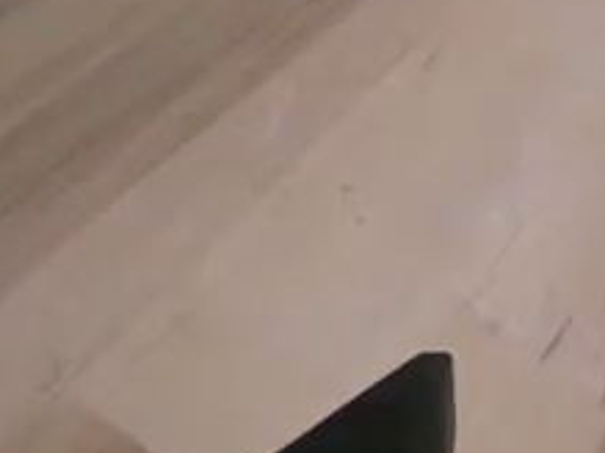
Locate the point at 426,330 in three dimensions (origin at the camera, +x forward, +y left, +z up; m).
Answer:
(0.196, -0.027, -0.023)

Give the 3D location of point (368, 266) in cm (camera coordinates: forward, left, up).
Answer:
(20.1, -1.5, -0.9)

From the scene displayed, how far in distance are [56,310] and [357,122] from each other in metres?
0.078

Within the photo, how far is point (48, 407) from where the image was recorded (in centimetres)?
17.8

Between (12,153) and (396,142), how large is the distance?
0.266 feet

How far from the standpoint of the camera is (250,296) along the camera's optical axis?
0.194 m

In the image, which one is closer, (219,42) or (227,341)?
(227,341)

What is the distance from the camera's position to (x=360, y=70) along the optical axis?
0.226 meters

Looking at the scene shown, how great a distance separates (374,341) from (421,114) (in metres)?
0.062

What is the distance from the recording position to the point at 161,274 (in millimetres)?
194

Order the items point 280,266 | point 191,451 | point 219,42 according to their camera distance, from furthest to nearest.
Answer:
point 219,42
point 280,266
point 191,451

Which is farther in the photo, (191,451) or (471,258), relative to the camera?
(471,258)

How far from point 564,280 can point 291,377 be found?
0.069m

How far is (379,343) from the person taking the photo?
192 millimetres

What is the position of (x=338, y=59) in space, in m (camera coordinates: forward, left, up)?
(0.227, -0.010, 0.041)

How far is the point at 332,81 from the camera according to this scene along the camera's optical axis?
0.734 ft

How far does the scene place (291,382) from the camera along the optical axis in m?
0.186

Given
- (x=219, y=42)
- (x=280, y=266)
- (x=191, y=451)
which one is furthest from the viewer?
(x=219, y=42)

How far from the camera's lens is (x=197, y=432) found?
179mm

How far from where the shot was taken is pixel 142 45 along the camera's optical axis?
0.220 m

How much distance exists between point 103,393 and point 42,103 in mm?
66

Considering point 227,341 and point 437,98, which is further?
point 437,98

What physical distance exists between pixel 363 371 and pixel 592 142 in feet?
0.298
